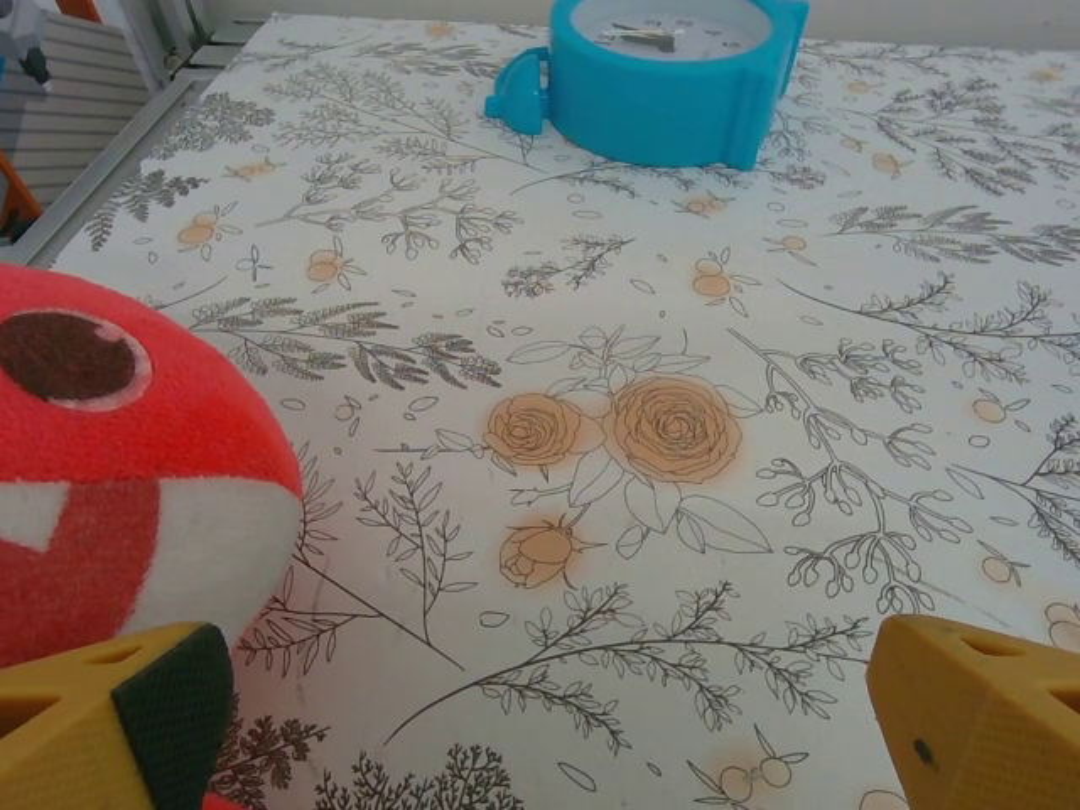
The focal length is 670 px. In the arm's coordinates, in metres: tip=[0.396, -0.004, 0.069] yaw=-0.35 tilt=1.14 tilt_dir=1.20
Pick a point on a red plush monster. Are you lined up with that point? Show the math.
Red plush monster: at (152, 473)
Where the gripper would land if lowered straight down: (542, 757)
Gap right in the picture ≈ -0.065 m
Gap up in the picture ≈ 0.029 m
Picture right, in the arm's axes = (cos(yaw), sin(yaw)) = (cos(-0.35), sin(-0.35)) = (0.939, -0.343)
Picture up, in the arm's axes = (-sin(yaw), cos(yaw)) = (0.343, 0.939)
Move = gap right × picture right + gap up × picture up = -0.065 × (0.939, -0.343) + 0.029 × (0.343, 0.939) = (-0.051, 0.050) m
Target = tip + move = (0.396, -0.004) + (-0.051, 0.050) = (0.345, 0.046) m
Distance to move = √((-0.051)² + 0.050²) = 0.071 m
Lined up (within 0.02 m)? 0.071 ≥ 0.02, so no
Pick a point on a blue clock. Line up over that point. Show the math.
Blue clock: at (647, 83)
Where the gripper would land if lowered straight down: (542, 757)
Gap right in the picture ≈ 0.044 m
Gap up in the picture ≈ 0.230 m
Picture right, in the arm's axes = (cos(yaw), sin(yaw)) = (cos(-0.35), sin(-0.35)) = (0.939, -0.343)
Picture up, in the arm's axes = (-sin(yaw), cos(yaw)) = (0.343, 0.939)
Move = gap right × picture right + gap up × picture up = 0.044 × (0.939, -0.343) + 0.230 × (0.343, 0.939) = (0.120, 0.201) m
Target = tip + move = (0.396, -0.004) + (0.120, 0.201) = (0.516, 0.197) m
Distance to move = √(0.120² + 0.201²) = 0.234 m
Lined up before the move (within 0.02 m)? 0.234 ≥ 0.02, so no
